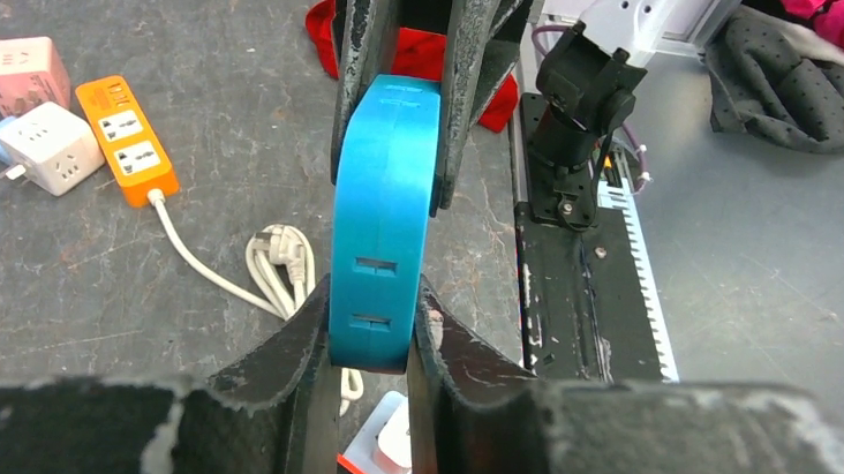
Input: Along the image's horizontal, which way should someone push the blue adapter block at (387, 162) to move it toward the white plug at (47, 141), right or left?
A) left
B) right
Output: A)
Input: If this photo were converted to a disparity image with closer points shown lighter, which would be lighter, the blue adapter block at (387, 162) or the white plug?
A) the white plug
B) the blue adapter block
Output: B)
Input: Counting sideways only, which of the white plug or the blue adapter block at (387, 162) sits farther from the right side of the frame?
A) the blue adapter block
B) the white plug
Output: B)
Input: If depth keying removed only the more distant of the white plug and the blue adapter block at (387, 162), would the blue adapter block at (387, 162) stay in the picture?
A) no
B) yes
Output: B)
